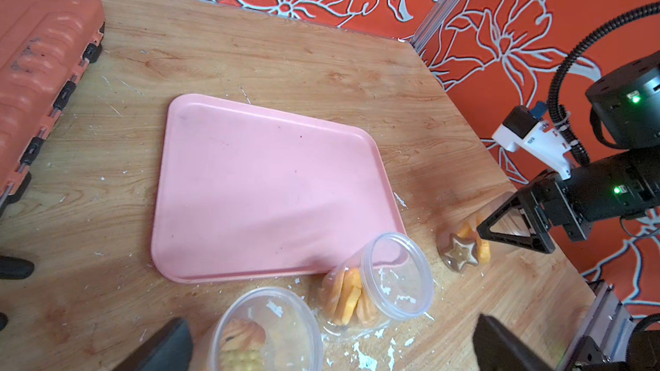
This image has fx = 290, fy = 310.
Determine the length of the tray at x=276, y=197.
31.4 cm.
